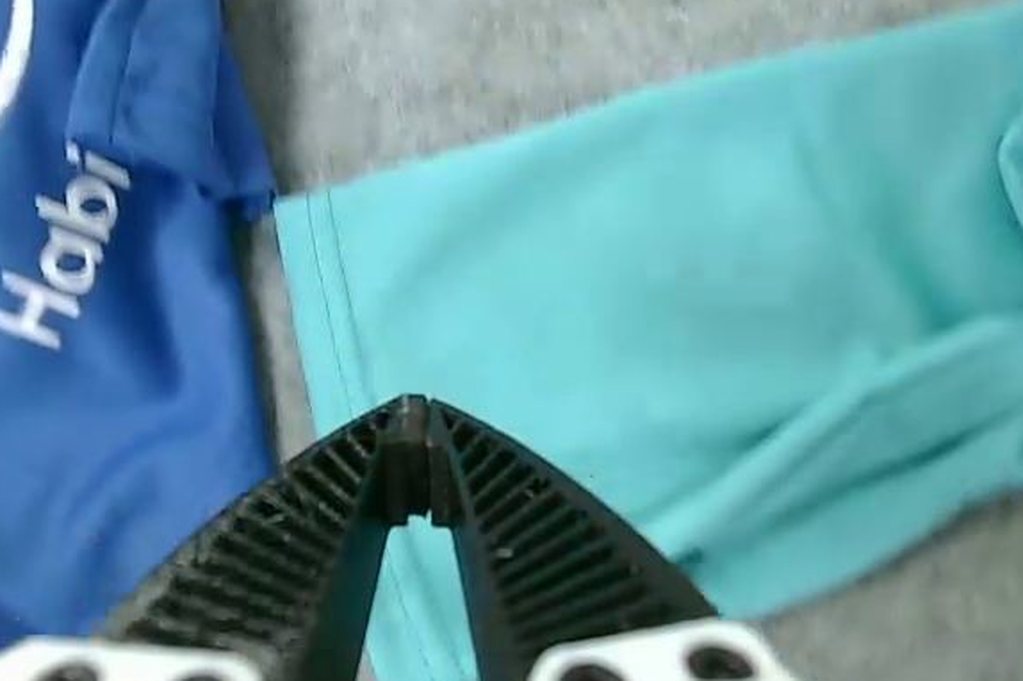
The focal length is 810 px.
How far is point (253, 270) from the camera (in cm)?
24.6
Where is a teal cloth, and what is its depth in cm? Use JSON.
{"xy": [744, 291], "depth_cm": 23.0}
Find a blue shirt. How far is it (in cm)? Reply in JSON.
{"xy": [86, 425], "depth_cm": 23.1}
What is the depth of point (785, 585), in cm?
21.4
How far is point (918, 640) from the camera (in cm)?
21.0
